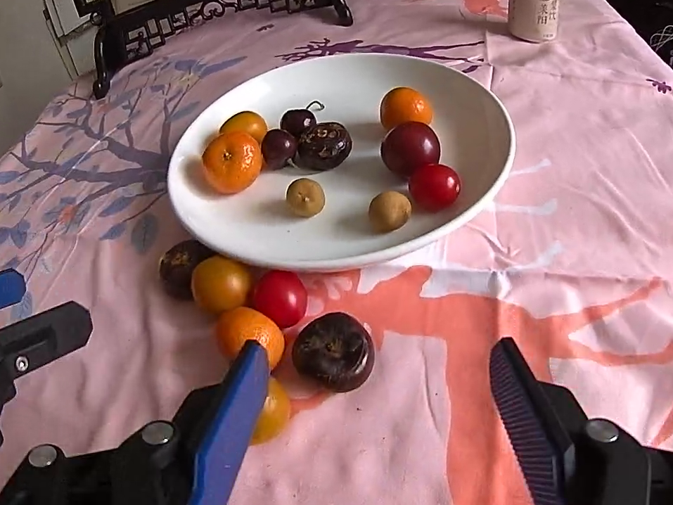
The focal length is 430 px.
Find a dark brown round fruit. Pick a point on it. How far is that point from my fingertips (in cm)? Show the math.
Where the fingertips would meet: pixel (386, 356), depth ≈ 12.9 cm
Dark brown round fruit: pixel (335, 354), depth ≈ 20.2 cm
Ahead = object depth - fingertip depth = 20.2 - 12.9 = 7.3 cm
Right of the fingertips ≈ -2.3 cm
Down from the fingertips ≈ 2.0 cm
Distance = √(ahead² + right² + down²) = √(7.3² + (-2.3)² + 2.0²) = 7.9 cm
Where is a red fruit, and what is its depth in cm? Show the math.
Position in the image: (280, 293)
Edge pixels: (259, 280), (305, 313)
Size in the image = √((305 - 259)² + (313 - 280)²) = 57 px
Real size ≈ 3.1 cm
Distance from the camera = focal length × real size / size in the image = 430 × 3.1 / 57 = 23.4 cm
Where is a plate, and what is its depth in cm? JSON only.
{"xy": [253, 226], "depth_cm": 28.2}
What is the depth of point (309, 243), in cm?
26.9
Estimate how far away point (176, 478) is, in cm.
6.6
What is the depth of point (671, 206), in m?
0.264
